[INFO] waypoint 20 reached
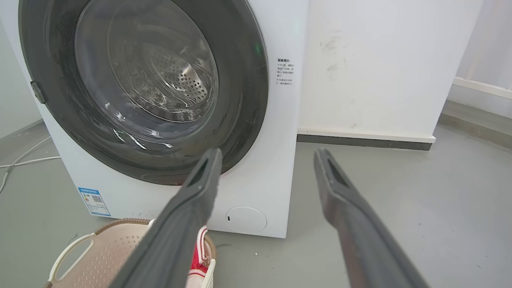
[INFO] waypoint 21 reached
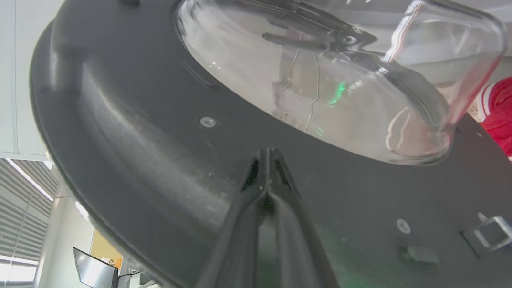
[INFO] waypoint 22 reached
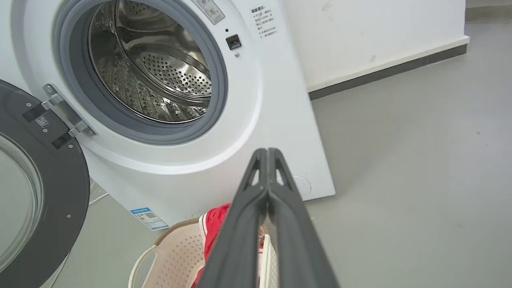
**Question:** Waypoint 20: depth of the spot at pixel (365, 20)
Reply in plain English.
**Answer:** Its depth is about 0.854 metres.

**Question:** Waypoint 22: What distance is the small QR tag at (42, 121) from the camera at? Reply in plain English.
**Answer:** About 0.481 metres.

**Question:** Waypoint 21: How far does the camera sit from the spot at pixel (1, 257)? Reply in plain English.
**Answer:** Approximately 2.385 metres.

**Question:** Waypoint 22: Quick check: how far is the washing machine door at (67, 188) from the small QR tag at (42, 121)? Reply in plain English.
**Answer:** It's about 0.148 metres.

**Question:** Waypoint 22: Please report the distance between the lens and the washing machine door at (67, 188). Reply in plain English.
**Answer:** Roughly 0.511 metres.

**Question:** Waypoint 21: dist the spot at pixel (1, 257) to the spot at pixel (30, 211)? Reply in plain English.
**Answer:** Somewhere around 0.544 metres.

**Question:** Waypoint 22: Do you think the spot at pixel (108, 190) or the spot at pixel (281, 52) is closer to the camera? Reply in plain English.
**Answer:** I'd say the spot at pixel (281, 52).

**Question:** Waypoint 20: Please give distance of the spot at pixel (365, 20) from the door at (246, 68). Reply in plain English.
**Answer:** Around 0.710 metres.

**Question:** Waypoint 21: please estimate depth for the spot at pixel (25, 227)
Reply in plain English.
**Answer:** It's 2.705 metres away.

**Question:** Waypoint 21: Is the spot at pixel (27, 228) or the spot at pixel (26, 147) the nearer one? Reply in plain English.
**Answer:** The closer one is the spot at pixel (26, 147).

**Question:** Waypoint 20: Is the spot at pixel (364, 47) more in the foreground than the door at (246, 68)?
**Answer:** No.

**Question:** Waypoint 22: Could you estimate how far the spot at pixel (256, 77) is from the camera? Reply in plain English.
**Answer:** Its depth is about 0.453 metres.

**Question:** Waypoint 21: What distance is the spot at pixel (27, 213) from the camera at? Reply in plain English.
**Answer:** Roughly 2.734 metres.

